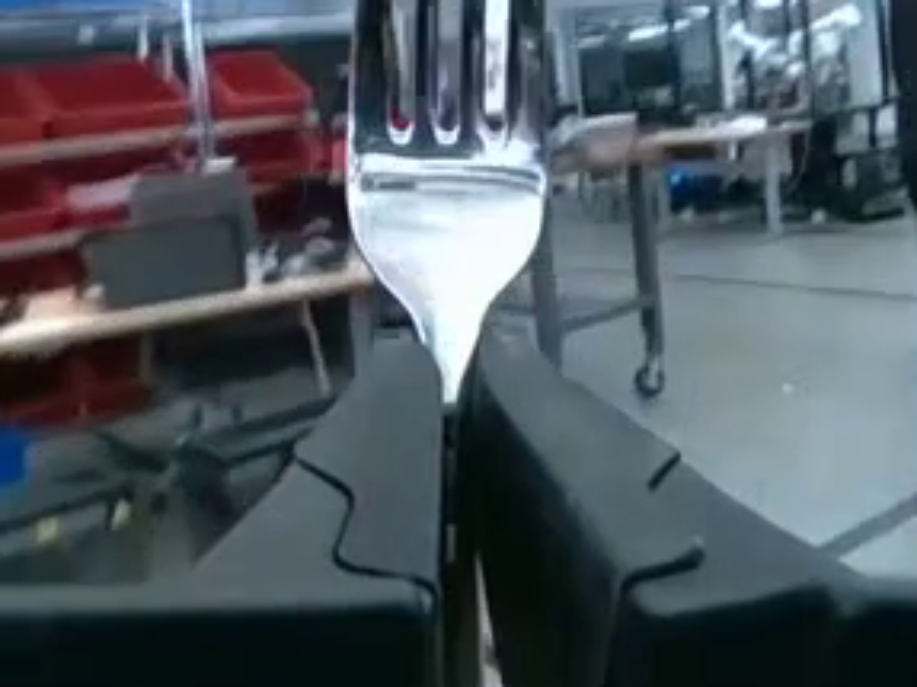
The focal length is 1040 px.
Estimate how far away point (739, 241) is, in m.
6.246
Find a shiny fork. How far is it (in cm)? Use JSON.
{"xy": [445, 174], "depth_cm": 11.6}
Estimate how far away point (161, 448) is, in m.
3.471
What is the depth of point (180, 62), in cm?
446.3
